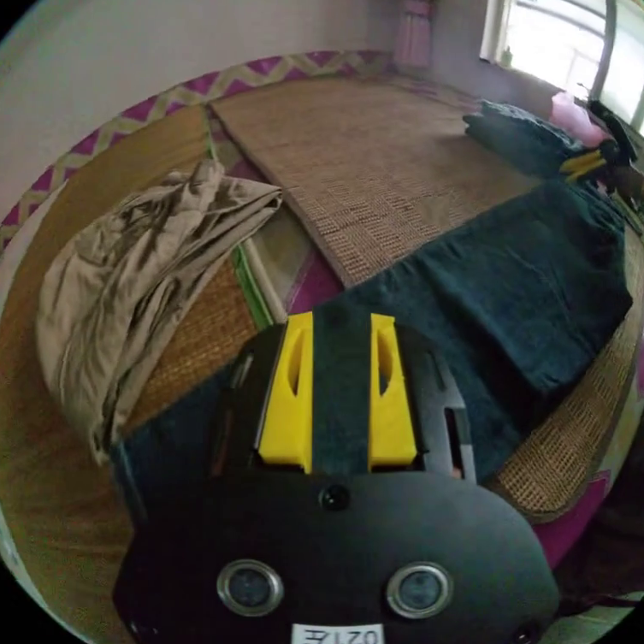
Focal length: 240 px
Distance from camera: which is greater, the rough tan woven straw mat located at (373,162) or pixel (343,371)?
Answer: The rough tan woven straw mat located at (373,162), it's more distant.
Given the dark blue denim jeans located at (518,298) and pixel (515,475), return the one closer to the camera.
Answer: It looks like pixel (515,475) is nearer.
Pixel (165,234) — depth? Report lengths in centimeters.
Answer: It's 25.6 cm away.
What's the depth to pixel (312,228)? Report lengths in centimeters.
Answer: It's roughly 33.7 cm from the lens.
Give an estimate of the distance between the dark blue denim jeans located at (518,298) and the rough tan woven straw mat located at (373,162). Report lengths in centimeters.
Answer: roughly 39.4 cm
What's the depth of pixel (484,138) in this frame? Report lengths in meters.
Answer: Approximately 0.471 m.
